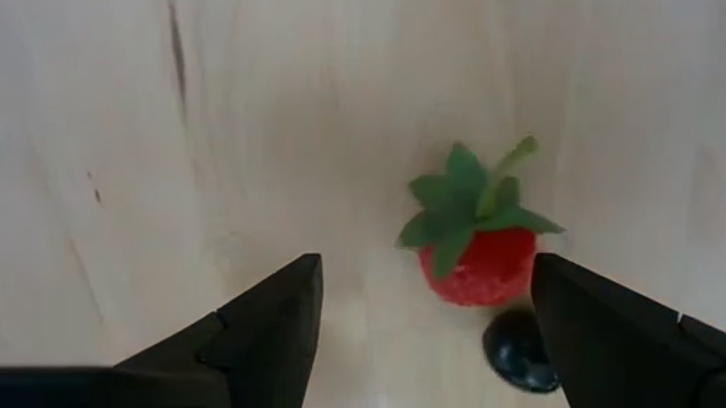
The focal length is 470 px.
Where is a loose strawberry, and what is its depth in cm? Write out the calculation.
Pixel: (481, 251)
Opposite edges: (453, 145), (501, 302)
Span in pixels = √((501 - 453)² + (302 - 145)²) = 164 px
True span ≈ 4.4 cm
Distance = focal length · true span / span in pixels = 470 · 4.4 / 164 = 12.6 cm
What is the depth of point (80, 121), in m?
0.13
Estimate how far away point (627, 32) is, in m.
0.12
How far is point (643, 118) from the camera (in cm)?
12.3
